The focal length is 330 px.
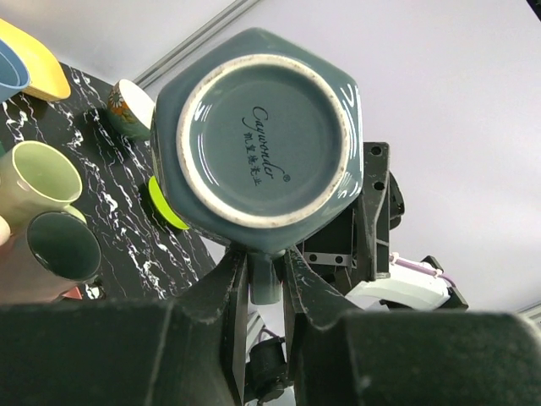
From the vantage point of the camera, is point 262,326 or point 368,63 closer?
point 368,63

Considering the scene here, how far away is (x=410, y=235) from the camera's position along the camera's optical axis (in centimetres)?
84.1

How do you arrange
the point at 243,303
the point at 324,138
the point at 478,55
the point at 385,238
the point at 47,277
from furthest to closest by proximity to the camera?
the point at 478,55 > the point at 47,277 > the point at 385,238 > the point at 243,303 > the point at 324,138

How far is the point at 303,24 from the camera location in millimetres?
844

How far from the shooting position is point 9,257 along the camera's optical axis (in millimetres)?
336

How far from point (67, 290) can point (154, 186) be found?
16.47 inches

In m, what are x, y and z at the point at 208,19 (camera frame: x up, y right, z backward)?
(0.498, -0.169, -0.870)

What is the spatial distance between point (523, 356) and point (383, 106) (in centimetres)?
87.1

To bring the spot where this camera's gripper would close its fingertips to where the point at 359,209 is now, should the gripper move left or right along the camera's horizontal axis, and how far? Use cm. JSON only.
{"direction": "right", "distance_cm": 5.8}

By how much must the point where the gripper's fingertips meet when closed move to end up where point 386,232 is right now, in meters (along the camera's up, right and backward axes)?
(0.000, 0.086, -0.091)

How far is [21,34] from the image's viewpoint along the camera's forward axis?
590mm

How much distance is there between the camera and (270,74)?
9.1 centimetres

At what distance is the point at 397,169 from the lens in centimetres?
83.1

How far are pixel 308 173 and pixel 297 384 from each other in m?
0.053

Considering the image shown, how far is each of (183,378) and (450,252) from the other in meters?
0.911

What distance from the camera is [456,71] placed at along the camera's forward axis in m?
0.779

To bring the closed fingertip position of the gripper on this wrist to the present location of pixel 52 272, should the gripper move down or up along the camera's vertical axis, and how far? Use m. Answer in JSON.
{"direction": "down", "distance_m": 0.050}

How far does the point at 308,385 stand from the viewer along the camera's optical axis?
6.6 centimetres

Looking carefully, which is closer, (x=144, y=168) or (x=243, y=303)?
(x=243, y=303)

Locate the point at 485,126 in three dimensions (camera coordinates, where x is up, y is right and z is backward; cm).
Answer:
(19.0, 51.1, -77.9)

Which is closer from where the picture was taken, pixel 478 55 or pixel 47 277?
pixel 47 277

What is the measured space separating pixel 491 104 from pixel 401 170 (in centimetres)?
25.2

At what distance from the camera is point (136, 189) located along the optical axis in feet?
2.346

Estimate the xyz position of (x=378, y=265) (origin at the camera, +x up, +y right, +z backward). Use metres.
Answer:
(-0.041, 0.073, -0.227)

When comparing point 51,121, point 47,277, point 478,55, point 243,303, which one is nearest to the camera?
point 243,303

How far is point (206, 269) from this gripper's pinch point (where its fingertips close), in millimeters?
684

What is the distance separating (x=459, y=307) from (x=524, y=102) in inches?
22.82
